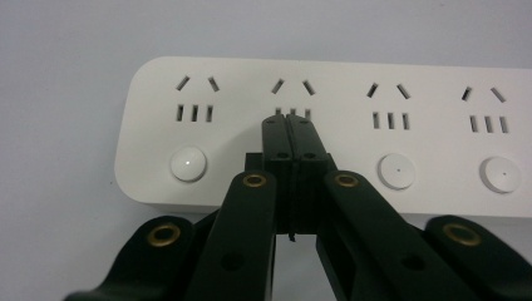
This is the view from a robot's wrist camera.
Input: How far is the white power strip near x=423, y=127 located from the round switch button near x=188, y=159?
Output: 0.100 meters
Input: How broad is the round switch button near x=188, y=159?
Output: 0.014 meters
